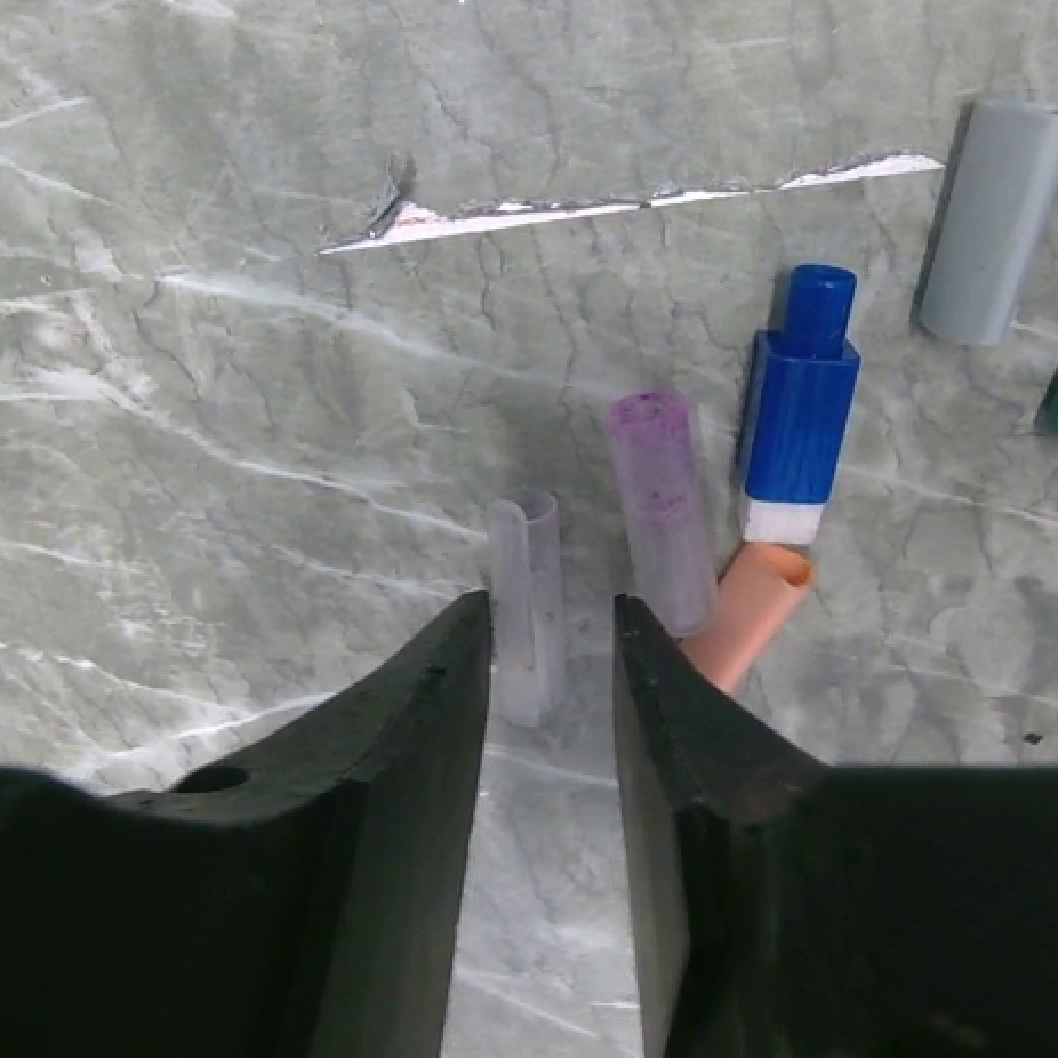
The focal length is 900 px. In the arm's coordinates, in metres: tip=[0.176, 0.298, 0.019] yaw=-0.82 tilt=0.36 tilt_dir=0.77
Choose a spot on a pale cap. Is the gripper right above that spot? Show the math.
Pale cap: pixel (522, 579)
Going straight down, the gripper lands at: (548, 593)
Gap right in the image ≈ -0.004 m
Gap up in the image ≈ 0.003 m
Image right, in the arm's axes = (cos(yaw), sin(yaw)) = (cos(-0.82), sin(-0.82)) = (0.682, -0.731)
Image up, in the arm's axes = (-sin(yaw), cos(yaw)) = (0.731, 0.682)
Move = gap right × image right + gap up × image up = -0.004 × (0.682, -0.731) + 0.003 × (0.731, 0.682) = (-0.001, 0.005) m
Target = tip + move = (0.176, 0.298) + (-0.001, 0.005) = (0.175, 0.303) m
Distance to move = √((-0.001)² + 0.005²) = 0.005 m
Lined up (within 0.02 m)? 0.005 < 0.02, so yes
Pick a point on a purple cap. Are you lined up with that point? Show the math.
Purple cap: pixel (659, 506)
Going straight down, the gripper lands at: (548, 593)
Gap right in the image ≈ 0.018 m
Gap up in the image ≈ 0.023 m
Image right, in the arm's axes = (cos(yaw), sin(yaw)) = (cos(-0.82), sin(-0.82)) = (0.682, -0.731)
Image up, in the arm's axes = (-sin(yaw), cos(yaw)) = (0.731, 0.682)
Move = gap right × image right + gap up × image up = 0.018 × (0.682, -0.731) + 0.023 × (0.731, 0.682) = (0.029, 0.003) m
Target = tip + move = (0.176, 0.298) + (0.029, 0.003) = (0.205, 0.301) m
Distance to move = √(0.029² + 0.003²) = 0.029 m
Lined up (within 0.02 m)? 0.029 ≥ 0.02, so no
